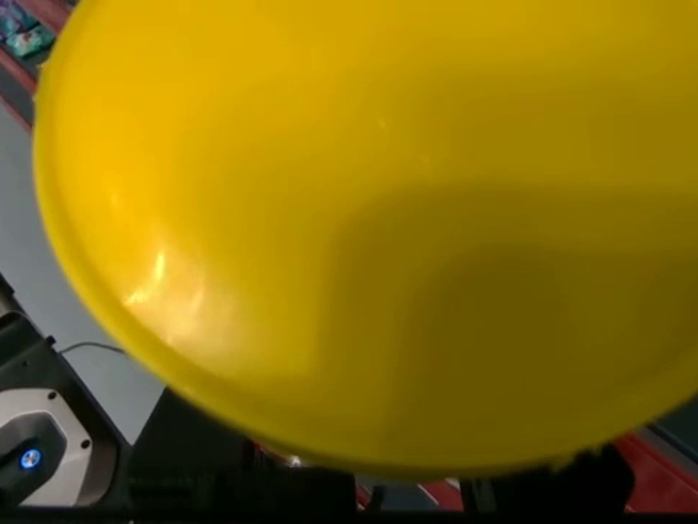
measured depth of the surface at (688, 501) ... 24.8 cm.
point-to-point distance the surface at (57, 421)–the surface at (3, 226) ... 142.6 cm.
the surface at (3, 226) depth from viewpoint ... 149.0 cm.
